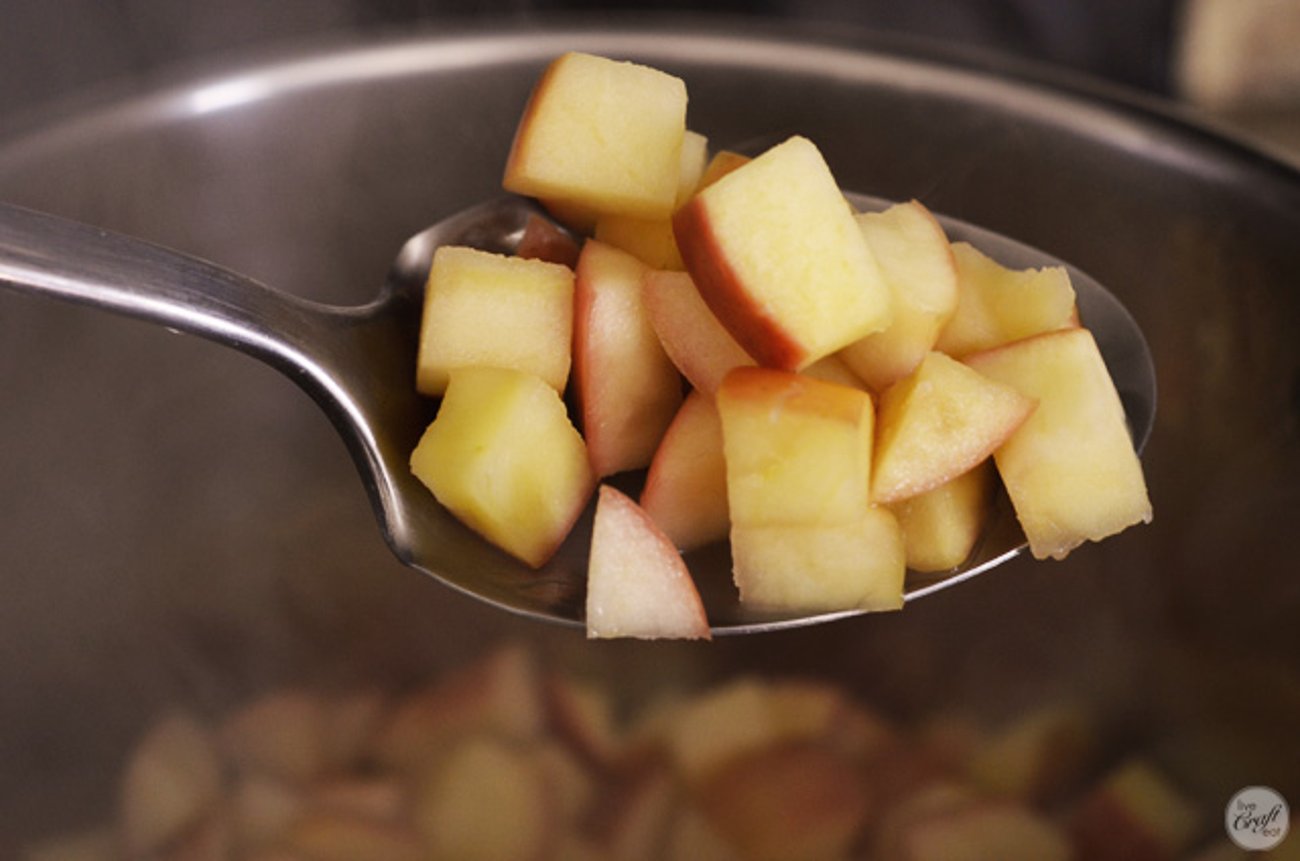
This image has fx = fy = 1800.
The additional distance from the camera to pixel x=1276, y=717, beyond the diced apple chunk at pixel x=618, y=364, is 5.3 cm.
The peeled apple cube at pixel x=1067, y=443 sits 20.5 cm from the camera.
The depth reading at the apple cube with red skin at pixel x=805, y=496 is 19.7 cm.
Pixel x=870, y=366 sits 21.2 cm from the camera.
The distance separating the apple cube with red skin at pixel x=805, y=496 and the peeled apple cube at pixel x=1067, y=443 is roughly 3.2 cm.
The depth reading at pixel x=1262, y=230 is 27.8 cm.
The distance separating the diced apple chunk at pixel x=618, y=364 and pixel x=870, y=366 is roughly 3.0 cm.
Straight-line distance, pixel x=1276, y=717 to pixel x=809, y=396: 11.2 cm.
